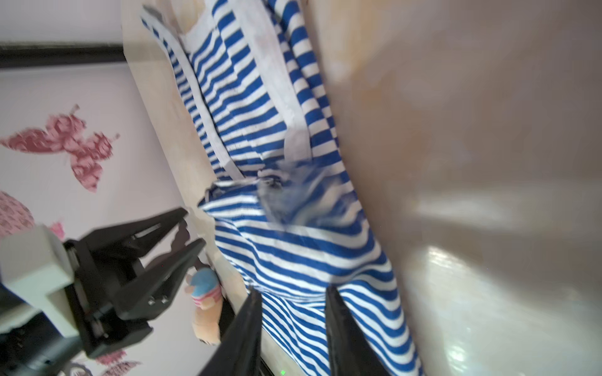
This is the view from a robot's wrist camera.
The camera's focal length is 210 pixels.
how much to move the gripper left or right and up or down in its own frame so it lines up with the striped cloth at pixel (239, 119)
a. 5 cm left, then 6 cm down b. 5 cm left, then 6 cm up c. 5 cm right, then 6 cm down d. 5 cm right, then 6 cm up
b. 5 cm left, then 6 cm up
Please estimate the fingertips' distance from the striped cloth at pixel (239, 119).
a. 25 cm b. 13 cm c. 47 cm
b. 13 cm
